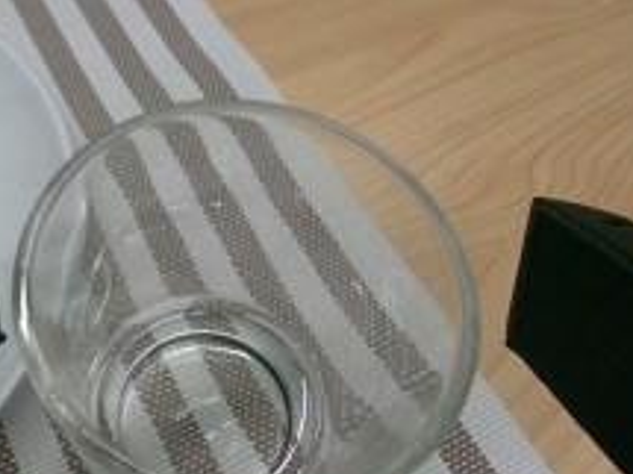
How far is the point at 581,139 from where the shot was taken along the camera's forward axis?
265 millimetres

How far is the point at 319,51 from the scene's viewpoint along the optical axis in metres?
0.261

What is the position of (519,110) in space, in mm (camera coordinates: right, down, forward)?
(78, -49, 266)

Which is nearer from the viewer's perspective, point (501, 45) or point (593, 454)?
point (593, 454)

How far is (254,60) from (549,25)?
0.446 feet

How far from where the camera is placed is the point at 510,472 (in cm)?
18.5

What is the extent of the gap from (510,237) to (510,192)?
0.019 m

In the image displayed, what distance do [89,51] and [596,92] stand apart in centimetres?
20.4

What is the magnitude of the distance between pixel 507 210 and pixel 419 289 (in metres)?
0.146

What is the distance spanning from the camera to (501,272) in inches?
8.73

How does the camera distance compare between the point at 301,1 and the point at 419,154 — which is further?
the point at 301,1

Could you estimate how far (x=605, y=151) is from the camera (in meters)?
0.263

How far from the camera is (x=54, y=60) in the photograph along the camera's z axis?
227 mm

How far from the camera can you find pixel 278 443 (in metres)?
0.172

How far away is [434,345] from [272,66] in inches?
7.02

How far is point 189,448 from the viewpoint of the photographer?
166mm

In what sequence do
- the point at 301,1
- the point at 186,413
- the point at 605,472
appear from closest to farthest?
1. the point at 186,413
2. the point at 605,472
3. the point at 301,1

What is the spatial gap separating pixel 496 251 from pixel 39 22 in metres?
0.188

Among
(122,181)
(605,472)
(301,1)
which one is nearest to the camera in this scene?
(122,181)

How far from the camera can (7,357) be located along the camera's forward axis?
150 millimetres

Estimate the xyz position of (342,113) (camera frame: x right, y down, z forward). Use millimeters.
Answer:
(9, -46, 245)

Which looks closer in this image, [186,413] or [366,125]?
[186,413]

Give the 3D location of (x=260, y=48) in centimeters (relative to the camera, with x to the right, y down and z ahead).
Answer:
(-2.3, -7.4, 25.4)
